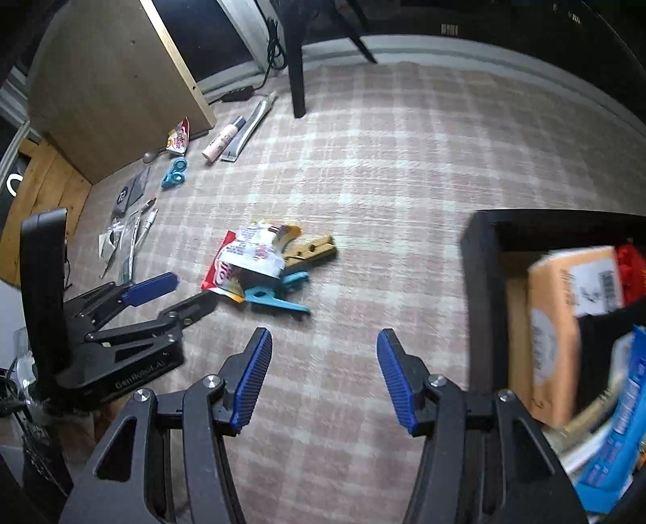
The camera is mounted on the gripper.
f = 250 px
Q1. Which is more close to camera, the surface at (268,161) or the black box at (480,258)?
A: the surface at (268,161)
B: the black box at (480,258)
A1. B

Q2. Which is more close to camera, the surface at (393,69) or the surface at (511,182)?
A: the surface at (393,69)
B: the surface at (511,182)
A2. B

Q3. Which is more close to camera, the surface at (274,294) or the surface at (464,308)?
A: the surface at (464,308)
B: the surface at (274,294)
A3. A

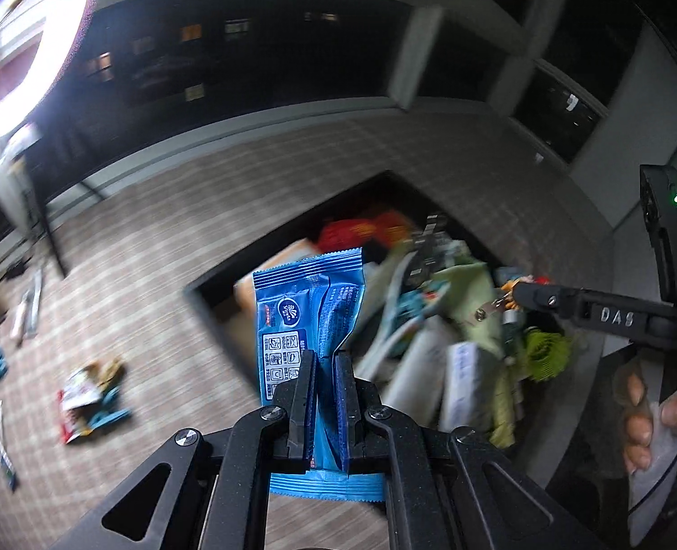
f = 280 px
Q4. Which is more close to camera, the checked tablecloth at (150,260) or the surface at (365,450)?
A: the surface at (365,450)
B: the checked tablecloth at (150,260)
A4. A

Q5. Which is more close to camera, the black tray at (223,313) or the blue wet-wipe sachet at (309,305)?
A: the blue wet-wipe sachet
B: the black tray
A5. A

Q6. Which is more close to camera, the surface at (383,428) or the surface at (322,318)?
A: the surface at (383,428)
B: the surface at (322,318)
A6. A

